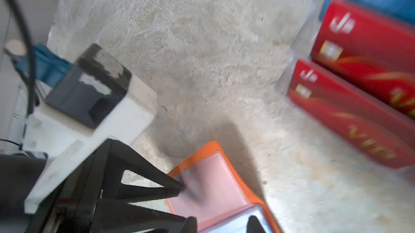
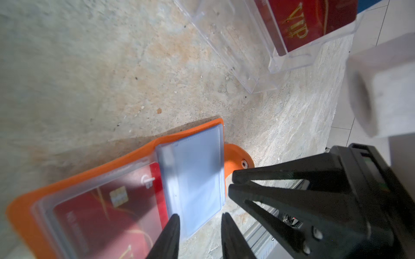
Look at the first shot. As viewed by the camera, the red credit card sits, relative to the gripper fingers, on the right.
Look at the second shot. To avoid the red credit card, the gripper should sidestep right.
